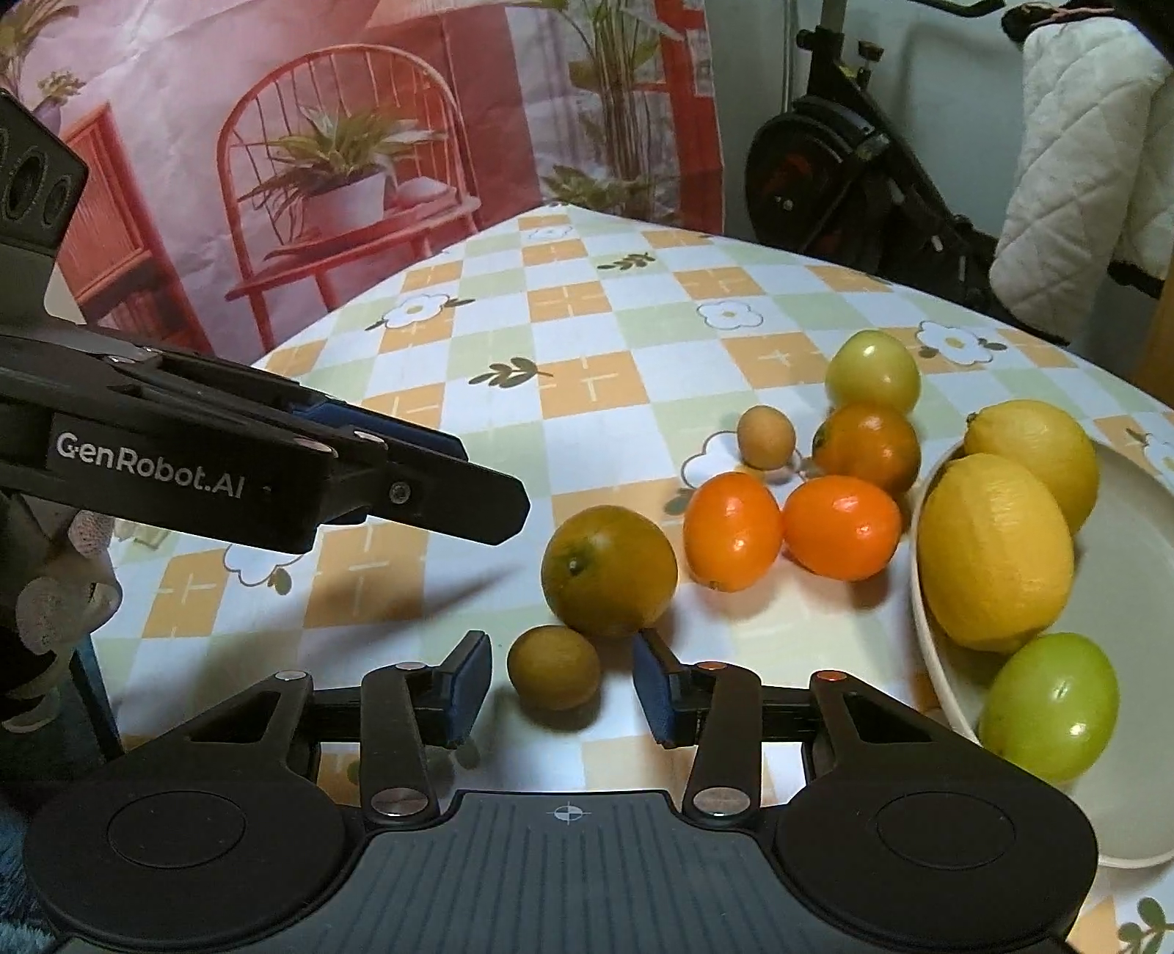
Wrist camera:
1. If the green fruit @ [874, 369] were pushed to the left in the image, would it end up nearer the photo's centre?
A. yes
B. no
A
2. Swinging the camera to the right, is the green fruit @ [874, 369] lost from view later or earlier than the middle of the current shot?
A. later
B. earlier
A
3. If the photo is rotated 90 degrees clockwise, which ends up farther left: the green fruit @ [874, 369] or the small round brown fruit @ [552, 667]?
A. the small round brown fruit
B. the green fruit
A
